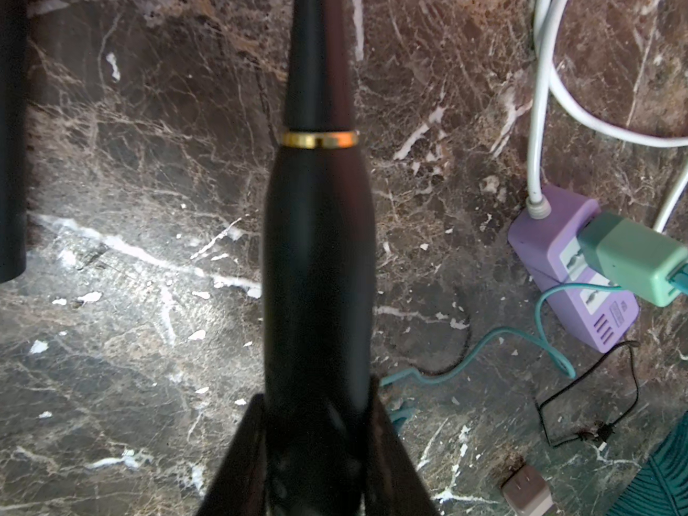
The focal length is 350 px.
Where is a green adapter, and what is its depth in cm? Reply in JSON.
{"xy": [625, 250], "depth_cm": 21.1}
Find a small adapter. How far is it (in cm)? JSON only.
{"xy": [524, 490], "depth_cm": 36.7}
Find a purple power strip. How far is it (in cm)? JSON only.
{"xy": [598, 316], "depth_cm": 28.1}
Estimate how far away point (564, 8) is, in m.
0.211
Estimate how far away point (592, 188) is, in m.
0.277
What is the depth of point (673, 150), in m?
0.301
